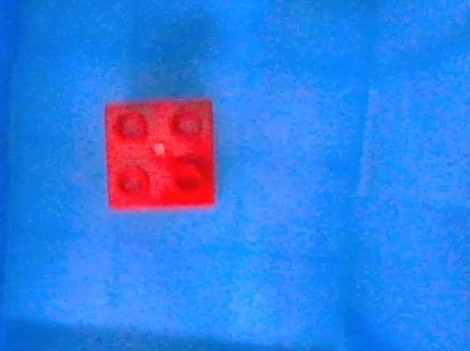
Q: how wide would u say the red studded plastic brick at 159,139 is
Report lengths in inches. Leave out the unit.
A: 1.2
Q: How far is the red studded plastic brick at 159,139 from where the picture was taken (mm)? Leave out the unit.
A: 169
